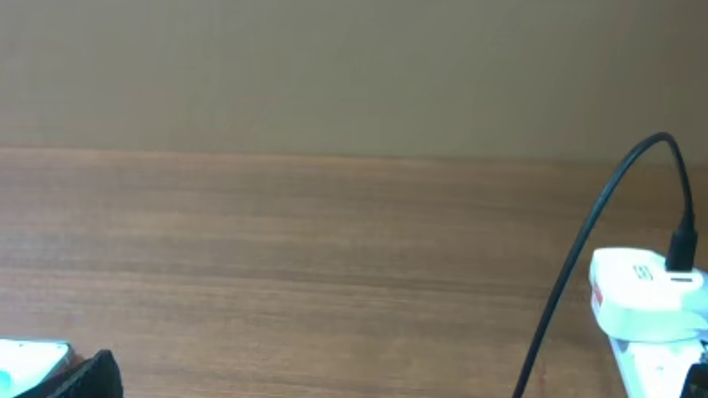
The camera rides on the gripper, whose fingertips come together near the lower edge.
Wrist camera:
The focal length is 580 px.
How much approach distance remains between the fingertips and the phone seen at <0, 366>? A rough figure will do.
Around 19cm
Compared with the jaws, is the phone seen at <0, 366> on the left or the right?
Left
